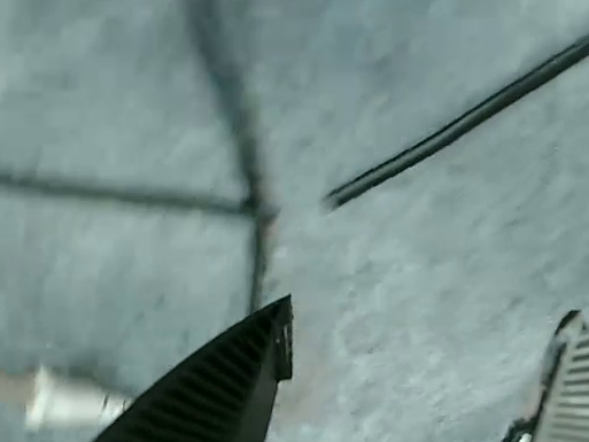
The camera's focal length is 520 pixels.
How far apart are pixel [140, 179] and pixel [308, 211] in real space, point to point?
[a] 2.6cm
[b] 5.3cm
[c] 1.3cm

b

how far away is pixel [140, 179] from the camera in this shot
[a] 15.8cm
[b] 7.5cm

a

Let me check the distance from pixel [545, 208] to pixel [222, 280].
[a] 11.6cm
[b] 7.6cm

a

Along the viewing direction, how far away is pixel [545, 208]?
[a] 17.9cm
[b] 71.4cm
[c] 9.0cm
[d] 35.8cm

a

Pixel [222, 280]: less than 14cm from camera?
[a] Yes
[b] No

b

i need the depth for pixel [481, 14]
[a] 14.3cm
[b] 9.3cm

a

Could you estimate how far pixel [308, 211] is from the camera?
[a] 17.0cm
[b] 36.4cm

a

